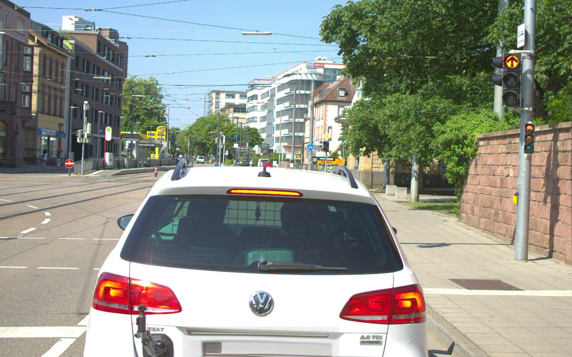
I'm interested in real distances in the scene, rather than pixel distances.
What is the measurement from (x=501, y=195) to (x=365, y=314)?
53.7 ft

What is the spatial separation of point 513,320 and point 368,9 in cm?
1845

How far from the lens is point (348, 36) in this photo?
2856 cm

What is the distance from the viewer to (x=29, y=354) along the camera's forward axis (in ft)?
24.9

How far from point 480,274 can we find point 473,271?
0.56m

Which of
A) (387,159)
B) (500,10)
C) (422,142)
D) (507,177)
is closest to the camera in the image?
(507,177)

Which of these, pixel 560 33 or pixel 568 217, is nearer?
pixel 568 217

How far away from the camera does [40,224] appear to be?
2140 cm

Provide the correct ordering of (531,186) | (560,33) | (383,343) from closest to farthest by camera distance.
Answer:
(383,343) → (531,186) → (560,33)

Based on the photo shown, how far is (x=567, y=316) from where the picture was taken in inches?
383

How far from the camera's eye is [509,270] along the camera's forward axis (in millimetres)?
14265

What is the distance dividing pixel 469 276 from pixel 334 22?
1628 centimetres

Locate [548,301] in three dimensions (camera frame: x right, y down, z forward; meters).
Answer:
(2.80, 1.33, 10.81)

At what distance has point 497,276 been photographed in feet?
43.6

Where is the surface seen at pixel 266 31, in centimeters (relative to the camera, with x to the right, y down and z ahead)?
(-102, -823, 5873)

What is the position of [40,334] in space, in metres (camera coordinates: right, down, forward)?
(-1.98, 1.29, 8.27)

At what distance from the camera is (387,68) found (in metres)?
30.0

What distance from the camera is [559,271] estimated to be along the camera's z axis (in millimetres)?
14103

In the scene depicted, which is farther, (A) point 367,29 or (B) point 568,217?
(A) point 367,29

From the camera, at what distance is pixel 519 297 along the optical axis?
11.1 m

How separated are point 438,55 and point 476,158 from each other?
26.1 ft

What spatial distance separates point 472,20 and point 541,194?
396 inches

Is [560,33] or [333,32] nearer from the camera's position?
[560,33]
